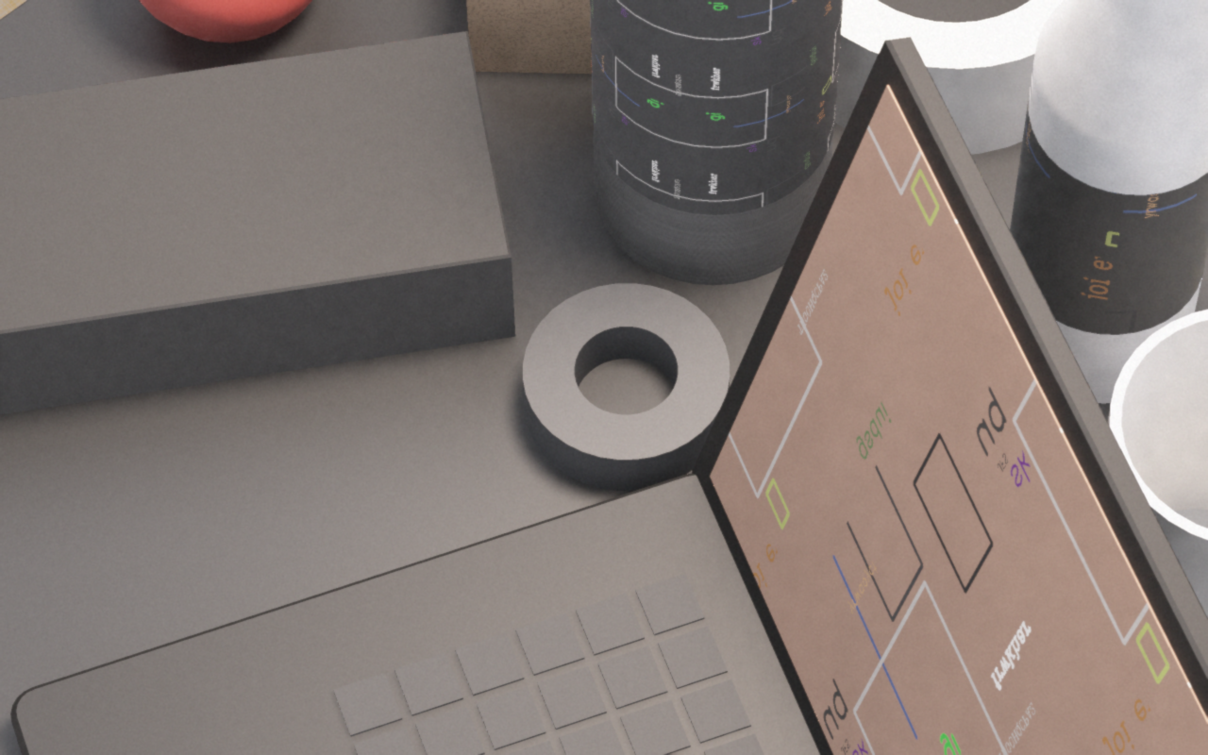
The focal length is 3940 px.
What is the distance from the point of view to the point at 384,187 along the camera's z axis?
3.977ft

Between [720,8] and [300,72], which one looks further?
[300,72]

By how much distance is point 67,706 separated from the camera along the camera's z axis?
1.159m

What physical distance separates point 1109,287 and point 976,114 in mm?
109

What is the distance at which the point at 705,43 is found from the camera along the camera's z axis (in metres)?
1.139

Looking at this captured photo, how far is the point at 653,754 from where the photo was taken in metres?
1.147

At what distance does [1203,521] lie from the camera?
47.11 inches

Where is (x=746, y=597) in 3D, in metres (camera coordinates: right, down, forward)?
(0.043, 0.066, 1.175)

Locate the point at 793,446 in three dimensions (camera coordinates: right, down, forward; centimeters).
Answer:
(5.4, 2.0, 113.1)

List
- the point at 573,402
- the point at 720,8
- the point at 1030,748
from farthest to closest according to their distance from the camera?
1. the point at 573,402
2. the point at 720,8
3. the point at 1030,748

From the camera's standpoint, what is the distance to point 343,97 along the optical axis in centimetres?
123.0

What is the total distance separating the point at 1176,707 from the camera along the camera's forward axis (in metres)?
0.957

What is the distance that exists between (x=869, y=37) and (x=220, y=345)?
0.740 feet

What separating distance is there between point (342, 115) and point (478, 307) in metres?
0.074

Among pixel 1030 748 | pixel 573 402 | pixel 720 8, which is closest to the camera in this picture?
pixel 1030 748

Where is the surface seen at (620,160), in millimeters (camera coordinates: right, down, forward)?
(5, -67, 1213)

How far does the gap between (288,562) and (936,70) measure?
0.254 metres

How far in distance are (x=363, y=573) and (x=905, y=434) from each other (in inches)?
8.11

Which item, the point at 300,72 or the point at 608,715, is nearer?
the point at 608,715

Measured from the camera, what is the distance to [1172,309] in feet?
3.898

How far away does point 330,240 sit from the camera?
3.944ft

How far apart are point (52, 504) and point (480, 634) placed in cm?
14.3
